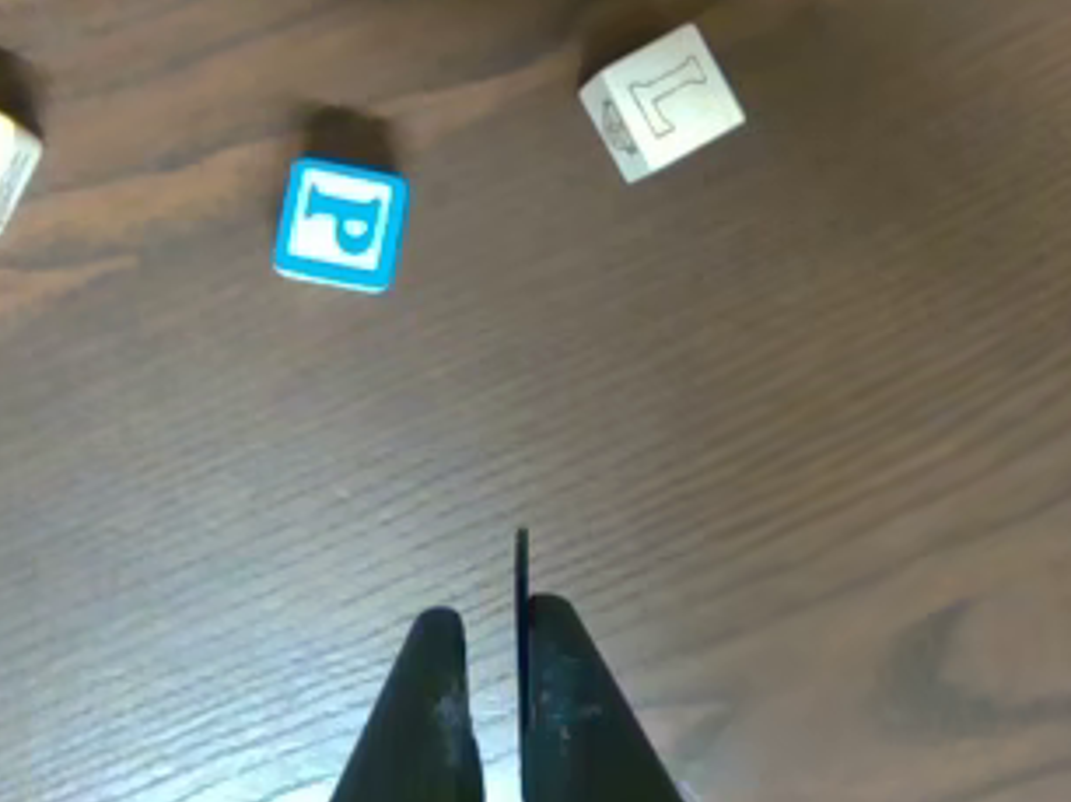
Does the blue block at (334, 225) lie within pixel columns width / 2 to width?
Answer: no
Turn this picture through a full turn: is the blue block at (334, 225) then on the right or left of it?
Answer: left
